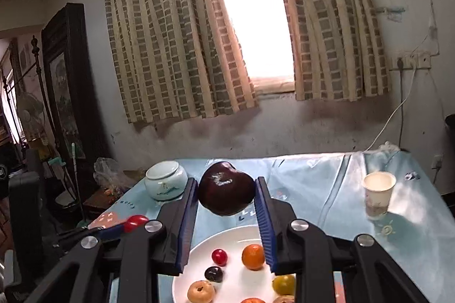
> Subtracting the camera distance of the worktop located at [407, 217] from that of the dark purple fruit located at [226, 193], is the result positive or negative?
negative
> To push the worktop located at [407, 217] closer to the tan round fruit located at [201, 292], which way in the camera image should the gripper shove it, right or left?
left
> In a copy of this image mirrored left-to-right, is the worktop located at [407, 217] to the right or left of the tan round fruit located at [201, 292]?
left
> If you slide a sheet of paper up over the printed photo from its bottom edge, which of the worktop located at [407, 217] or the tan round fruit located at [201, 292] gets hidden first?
the tan round fruit
